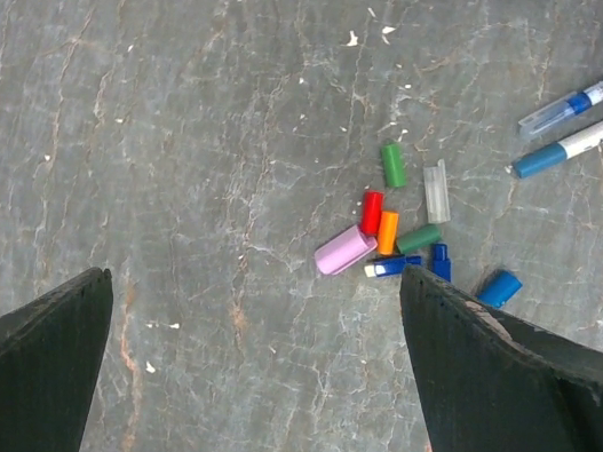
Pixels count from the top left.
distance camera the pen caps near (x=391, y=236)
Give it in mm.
363 millimeters

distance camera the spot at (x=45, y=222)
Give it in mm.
425 millimeters

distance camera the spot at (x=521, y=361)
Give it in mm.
84 millimeters

